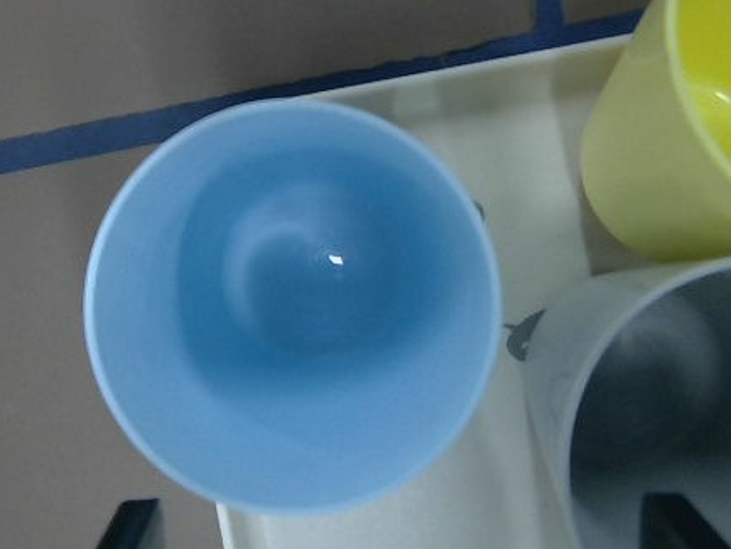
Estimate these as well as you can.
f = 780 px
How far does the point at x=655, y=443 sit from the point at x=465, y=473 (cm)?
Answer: I get 5.3 centimetres.
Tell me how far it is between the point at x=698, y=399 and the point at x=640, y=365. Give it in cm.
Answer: About 1.8 centimetres.
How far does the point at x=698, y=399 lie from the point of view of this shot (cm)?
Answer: It's roughly 22.1 centimetres from the lens.
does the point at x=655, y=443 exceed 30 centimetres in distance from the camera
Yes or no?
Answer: no
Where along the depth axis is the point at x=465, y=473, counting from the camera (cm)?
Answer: I'd estimate 22.7 centimetres.
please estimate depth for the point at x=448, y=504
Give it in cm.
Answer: 22.8 centimetres from the camera.
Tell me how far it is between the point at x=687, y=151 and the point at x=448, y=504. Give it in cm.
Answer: Roughly 12.8 centimetres.
